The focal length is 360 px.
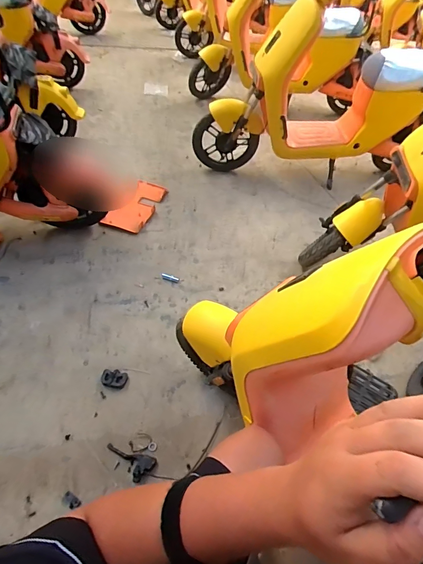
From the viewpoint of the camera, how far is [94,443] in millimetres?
1055

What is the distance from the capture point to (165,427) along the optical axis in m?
1.125

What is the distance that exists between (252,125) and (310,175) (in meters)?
0.488

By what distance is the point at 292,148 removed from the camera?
6.528 feet

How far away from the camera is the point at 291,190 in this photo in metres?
2.157

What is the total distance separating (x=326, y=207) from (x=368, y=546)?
202.7 centimetres

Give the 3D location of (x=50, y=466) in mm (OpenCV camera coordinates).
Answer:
(-456, 525, 1014)

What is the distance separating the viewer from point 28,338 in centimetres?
123.1

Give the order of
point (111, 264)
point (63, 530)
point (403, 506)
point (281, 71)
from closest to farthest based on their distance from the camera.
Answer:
point (403, 506), point (63, 530), point (111, 264), point (281, 71)

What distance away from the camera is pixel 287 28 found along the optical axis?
1624 mm

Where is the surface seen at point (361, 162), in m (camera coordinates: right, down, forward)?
(0.975, -0.782, 2.328)

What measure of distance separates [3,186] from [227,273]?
36.70 inches

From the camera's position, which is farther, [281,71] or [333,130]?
[333,130]

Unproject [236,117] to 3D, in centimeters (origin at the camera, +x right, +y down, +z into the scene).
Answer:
(13.5, -89.0, 192.9)

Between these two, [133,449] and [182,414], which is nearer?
[133,449]

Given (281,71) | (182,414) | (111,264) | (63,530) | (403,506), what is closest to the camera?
(403,506)

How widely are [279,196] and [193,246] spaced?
0.730 metres

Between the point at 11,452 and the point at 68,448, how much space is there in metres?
0.150

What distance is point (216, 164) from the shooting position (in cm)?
218.1

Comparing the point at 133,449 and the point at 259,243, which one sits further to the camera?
the point at 259,243

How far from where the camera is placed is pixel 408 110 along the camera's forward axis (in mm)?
1937

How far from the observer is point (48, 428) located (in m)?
1.061

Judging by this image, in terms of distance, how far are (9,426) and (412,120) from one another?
7.681ft
